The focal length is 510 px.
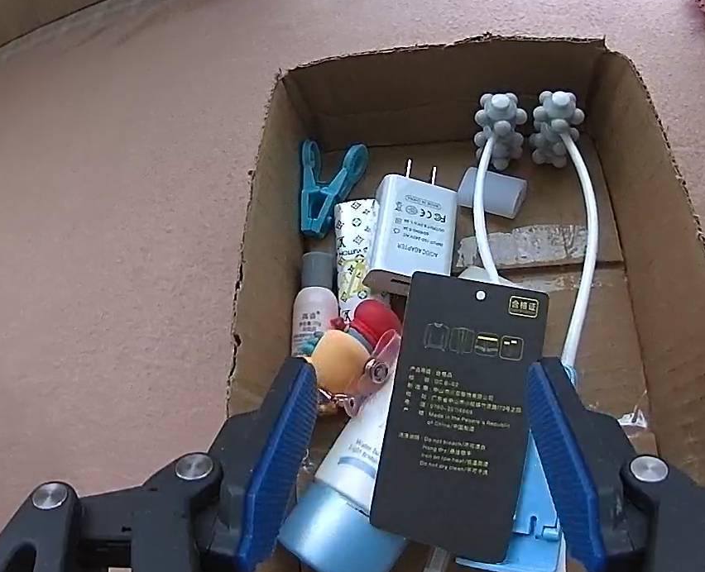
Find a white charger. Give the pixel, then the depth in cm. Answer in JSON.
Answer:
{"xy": [412, 234], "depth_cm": 21.1}

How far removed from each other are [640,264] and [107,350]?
0.276 metres

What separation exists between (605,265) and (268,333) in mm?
155

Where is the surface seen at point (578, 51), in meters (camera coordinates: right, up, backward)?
(0.104, 0.109, -0.202)

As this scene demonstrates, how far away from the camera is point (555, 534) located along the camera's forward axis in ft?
0.484

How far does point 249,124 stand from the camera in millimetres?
303

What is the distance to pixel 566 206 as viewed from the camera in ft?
0.759

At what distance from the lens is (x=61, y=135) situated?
0.345 m

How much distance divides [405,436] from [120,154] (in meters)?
0.272

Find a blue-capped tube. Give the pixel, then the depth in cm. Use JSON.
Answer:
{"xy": [352, 516], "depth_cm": 16.7}

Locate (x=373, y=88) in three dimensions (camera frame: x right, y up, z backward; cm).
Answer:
(0.9, 9.6, -23.6)

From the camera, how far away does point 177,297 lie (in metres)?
0.265

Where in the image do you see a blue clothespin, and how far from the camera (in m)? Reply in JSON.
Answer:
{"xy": [327, 193], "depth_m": 0.244}

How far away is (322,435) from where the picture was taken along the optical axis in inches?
8.55

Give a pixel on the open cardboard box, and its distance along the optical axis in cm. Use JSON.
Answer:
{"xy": [699, 260], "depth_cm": 15.4}

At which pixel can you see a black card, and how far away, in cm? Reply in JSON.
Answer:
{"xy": [463, 412], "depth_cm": 16.7}

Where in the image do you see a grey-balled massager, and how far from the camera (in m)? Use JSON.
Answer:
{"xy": [555, 129], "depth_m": 0.205}

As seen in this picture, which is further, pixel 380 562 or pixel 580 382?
pixel 580 382

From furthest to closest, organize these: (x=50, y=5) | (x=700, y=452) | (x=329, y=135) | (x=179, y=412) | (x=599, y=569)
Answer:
(x=50, y=5)
(x=329, y=135)
(x=179, y=412)
(x=700, y=452)
(x=599, y=569)

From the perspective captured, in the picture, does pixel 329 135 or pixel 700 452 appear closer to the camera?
pixel 700 452

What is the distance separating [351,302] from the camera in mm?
224

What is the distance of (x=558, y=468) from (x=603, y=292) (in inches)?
6.00

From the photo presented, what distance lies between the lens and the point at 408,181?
0.715 feet
